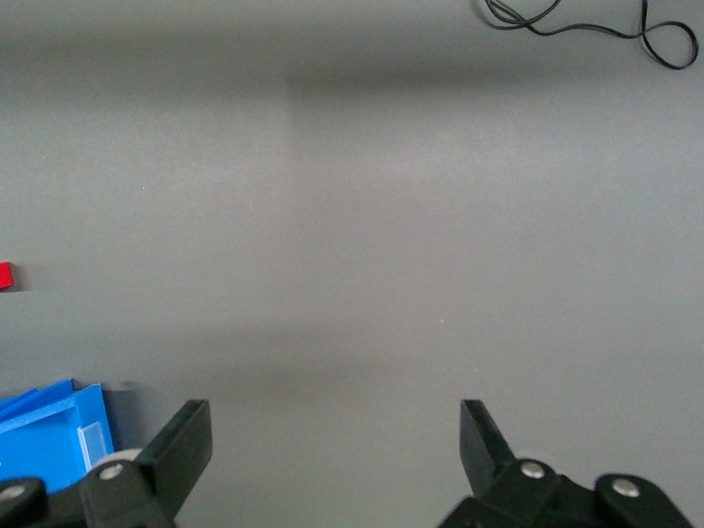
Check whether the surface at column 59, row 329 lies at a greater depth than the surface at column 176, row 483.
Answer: yes
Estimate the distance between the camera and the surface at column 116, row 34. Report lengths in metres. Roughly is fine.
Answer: roughly 0.57 metres
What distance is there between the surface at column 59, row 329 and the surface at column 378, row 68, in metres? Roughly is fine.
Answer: roughly 0.59 metres
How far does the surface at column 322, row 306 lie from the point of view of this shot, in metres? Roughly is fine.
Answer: roughly 0.61 metres
